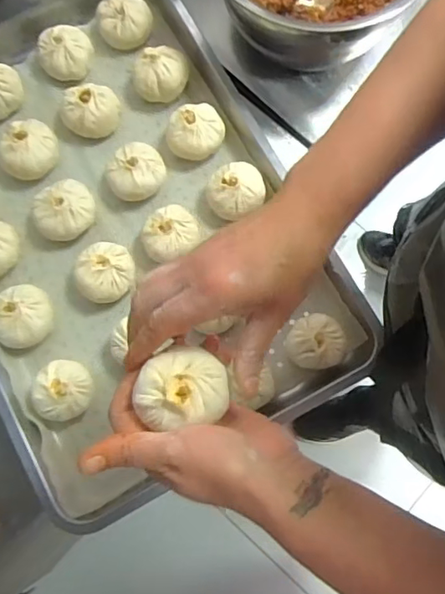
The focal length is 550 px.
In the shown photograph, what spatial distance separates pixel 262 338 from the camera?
1.166ft

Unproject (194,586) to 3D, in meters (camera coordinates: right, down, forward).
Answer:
(-0.067, 0.705, 1.303)

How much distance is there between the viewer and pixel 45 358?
0.631 metres

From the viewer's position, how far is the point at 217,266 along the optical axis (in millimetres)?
341

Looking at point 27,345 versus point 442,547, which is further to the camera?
point 27,345

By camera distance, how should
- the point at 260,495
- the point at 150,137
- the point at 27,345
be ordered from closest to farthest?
1. the point at 260,495
2. the point at 27,345
3. the point at 150,137

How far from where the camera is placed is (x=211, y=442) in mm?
336

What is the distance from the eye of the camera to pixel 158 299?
35.4cm

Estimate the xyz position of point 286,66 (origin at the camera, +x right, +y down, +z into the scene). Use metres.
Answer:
(0.080, -0.284, 0.683)

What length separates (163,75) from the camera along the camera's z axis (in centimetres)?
65.9

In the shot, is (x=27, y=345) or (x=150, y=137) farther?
(x=150, y=137)

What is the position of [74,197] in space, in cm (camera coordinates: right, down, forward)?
(-16.7, -11.0, 63.2)

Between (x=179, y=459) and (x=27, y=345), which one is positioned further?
(x=27, y=345)

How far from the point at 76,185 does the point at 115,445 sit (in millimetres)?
381

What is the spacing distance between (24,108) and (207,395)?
0.512 metres

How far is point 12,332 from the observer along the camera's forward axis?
595 mm

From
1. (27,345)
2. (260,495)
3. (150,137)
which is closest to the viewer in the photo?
(260,495)

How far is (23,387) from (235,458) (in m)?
0.370

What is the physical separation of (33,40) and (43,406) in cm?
45.9

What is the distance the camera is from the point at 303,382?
0.603m

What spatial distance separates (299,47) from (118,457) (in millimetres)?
504

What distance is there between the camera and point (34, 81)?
70.4 centimetres

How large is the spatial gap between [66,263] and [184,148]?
191mm
